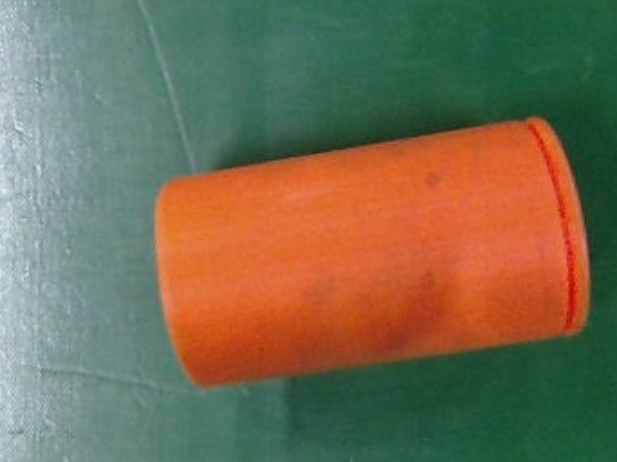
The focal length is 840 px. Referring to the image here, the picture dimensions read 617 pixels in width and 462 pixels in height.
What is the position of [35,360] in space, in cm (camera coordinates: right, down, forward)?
(-6.6, 3.1, 20.0)

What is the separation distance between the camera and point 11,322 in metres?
0.199

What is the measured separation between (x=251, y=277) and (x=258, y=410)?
0.051 metres

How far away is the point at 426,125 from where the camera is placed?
0.193 meters

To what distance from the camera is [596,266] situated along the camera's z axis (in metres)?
0.194

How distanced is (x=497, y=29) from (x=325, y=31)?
0.039m

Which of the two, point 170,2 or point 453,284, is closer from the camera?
point 453,284

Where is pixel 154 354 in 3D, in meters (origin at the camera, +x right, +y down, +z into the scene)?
(-0.037, 0.029, 0.199)

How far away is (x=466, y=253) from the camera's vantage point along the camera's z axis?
16.1 centimetres

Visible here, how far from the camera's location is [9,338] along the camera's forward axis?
7.86 inches

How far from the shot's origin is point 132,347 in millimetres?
199

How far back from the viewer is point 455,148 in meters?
0.170

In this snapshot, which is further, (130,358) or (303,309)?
(130,358)

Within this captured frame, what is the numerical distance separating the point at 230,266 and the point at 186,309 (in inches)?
0.47

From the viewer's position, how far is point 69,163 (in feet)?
0.642

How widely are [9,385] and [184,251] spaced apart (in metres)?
0.070

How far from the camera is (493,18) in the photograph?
0.625 ft

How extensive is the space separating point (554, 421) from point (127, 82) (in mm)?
127

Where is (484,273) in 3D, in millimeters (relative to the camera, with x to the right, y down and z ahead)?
(33, 8, 161)

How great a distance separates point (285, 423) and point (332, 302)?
50mm

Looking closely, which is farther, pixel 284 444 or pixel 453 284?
pixel 284 444
